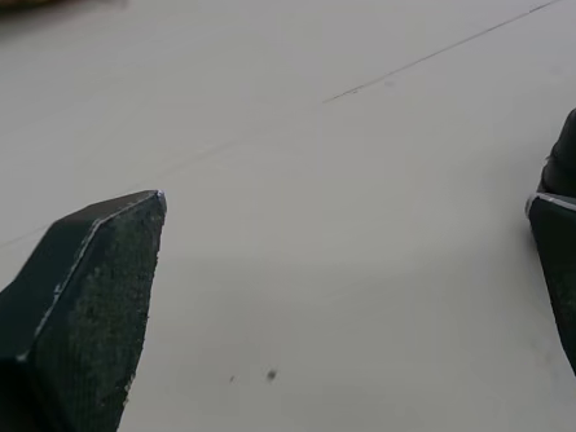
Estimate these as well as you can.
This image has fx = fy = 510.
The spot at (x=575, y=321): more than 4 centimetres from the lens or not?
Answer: yep
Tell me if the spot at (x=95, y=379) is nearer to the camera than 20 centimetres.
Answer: yep
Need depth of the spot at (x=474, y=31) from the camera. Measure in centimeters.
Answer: ~33.0 centimetres
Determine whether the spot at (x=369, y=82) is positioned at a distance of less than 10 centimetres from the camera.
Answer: nope
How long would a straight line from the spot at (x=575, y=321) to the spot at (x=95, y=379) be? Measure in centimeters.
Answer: ~7.2 centimetres
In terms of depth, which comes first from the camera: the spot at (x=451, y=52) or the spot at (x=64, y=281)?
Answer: the spot at (x=64, y=281)
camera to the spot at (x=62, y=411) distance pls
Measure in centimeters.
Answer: ~6.1 centimetres
